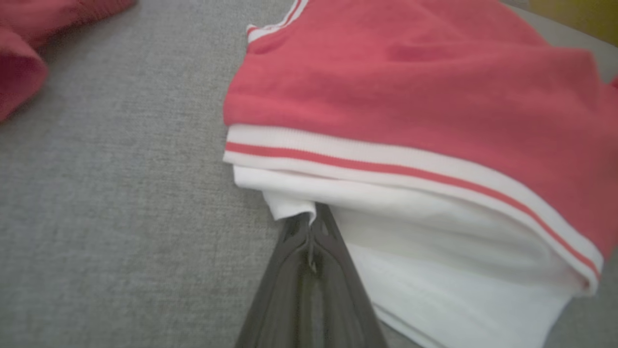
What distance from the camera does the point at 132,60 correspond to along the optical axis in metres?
0.109

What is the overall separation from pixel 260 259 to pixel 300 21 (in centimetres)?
11.3

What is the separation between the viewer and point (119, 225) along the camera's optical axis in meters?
0.080

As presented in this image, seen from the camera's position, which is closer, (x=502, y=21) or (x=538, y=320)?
(x=538, y=320)

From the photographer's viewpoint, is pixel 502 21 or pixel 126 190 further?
pixel 502 21

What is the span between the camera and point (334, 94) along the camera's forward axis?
0.291 ft

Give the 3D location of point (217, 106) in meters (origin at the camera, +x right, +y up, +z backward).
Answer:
(-0.041, 0.035, -0.106)

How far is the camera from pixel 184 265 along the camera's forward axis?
0.080 m

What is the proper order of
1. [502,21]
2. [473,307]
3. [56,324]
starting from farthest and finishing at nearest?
1. [502,21]
2. [473,307]
3. [56,324]

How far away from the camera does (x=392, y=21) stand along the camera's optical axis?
0.104 m

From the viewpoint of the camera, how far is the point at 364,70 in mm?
88

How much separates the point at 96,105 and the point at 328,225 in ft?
0.358

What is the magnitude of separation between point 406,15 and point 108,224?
0.481 ft

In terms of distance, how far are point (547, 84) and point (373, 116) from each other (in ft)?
0.220

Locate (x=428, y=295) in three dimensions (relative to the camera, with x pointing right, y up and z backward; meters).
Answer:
(0.045, -0.042, -0.088)

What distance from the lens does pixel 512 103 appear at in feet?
0.269

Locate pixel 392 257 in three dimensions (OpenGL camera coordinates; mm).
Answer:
(32, -28, -90)

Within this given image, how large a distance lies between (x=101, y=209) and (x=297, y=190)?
0.230ft

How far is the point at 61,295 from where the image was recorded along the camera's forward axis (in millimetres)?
70

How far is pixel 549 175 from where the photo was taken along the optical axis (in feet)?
0.273

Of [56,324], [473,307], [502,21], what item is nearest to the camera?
[56,324]

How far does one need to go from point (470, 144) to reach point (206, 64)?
0.123 metres
